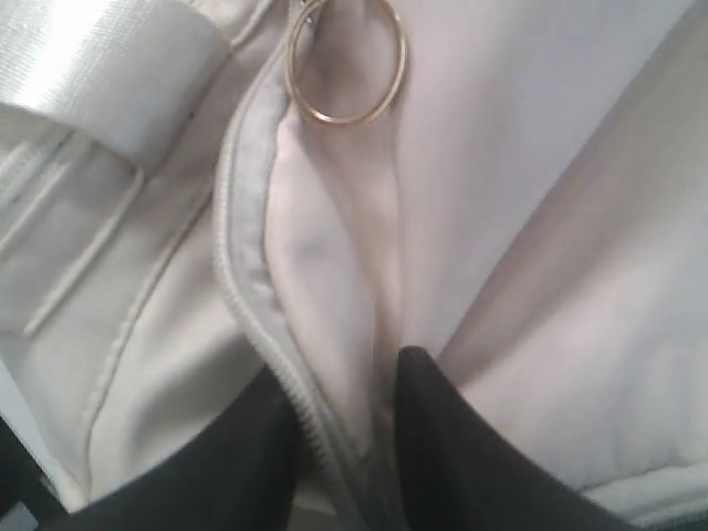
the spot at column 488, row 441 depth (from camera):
8.1 cm
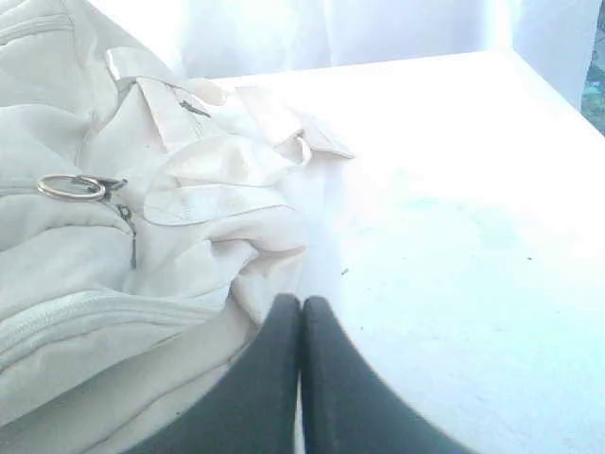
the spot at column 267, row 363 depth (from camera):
8.3 cm
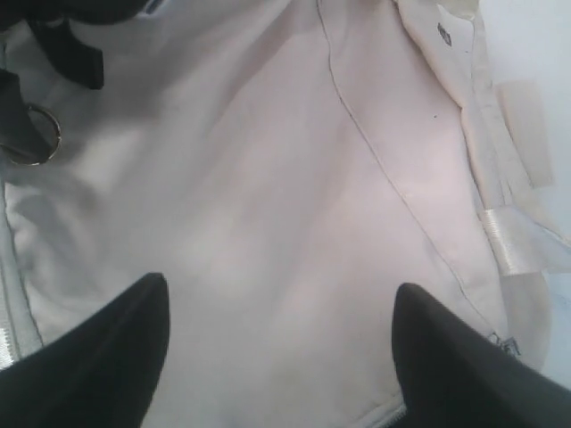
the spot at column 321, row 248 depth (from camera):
27.0 cm
